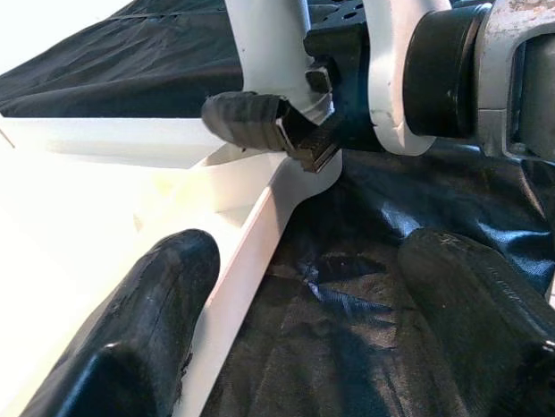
Operator: In this picture, how far from the camera is the spot at pixel (183,309)? Say it as you would aloud.
Robot: eight centimetres
Operator: At what distance from the camera does the spot at pixel (446,51) appear? Say it as you would aloud.
Robot: eleven centimetres
Operator: The spot at pixel (532,16) and the spot at pixel (223,358): how much farther off is the second one? Say it as you would aloud.
Robot: five centimetres
